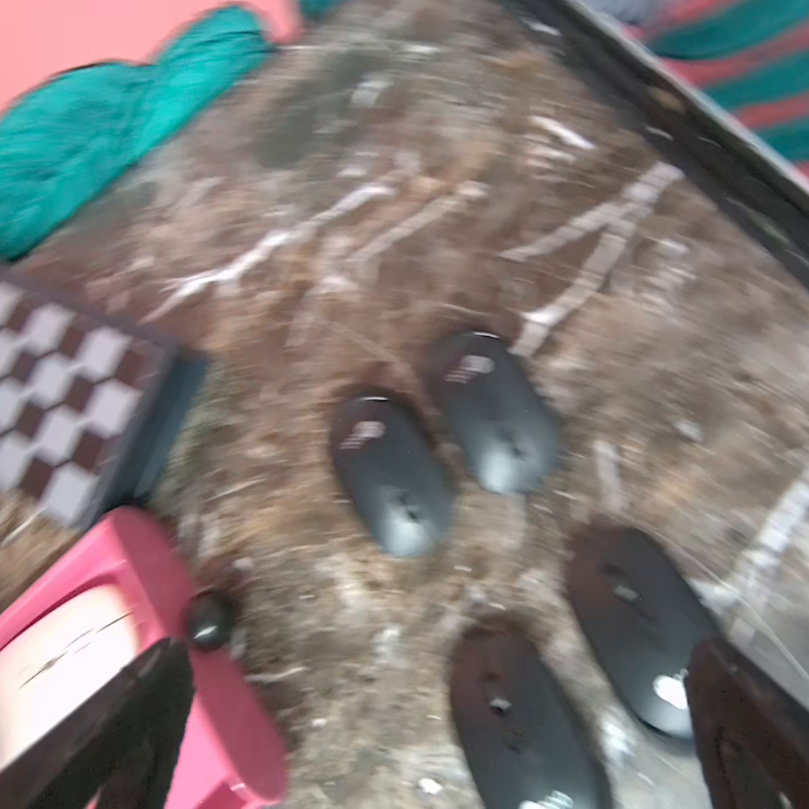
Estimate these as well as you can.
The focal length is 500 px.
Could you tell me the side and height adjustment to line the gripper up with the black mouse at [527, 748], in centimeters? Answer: 4.1 cm to the right; 15.5 cm down
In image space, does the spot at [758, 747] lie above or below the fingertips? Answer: below
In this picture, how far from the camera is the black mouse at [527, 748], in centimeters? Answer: 22.8 cm
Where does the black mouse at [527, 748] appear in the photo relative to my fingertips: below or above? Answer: below
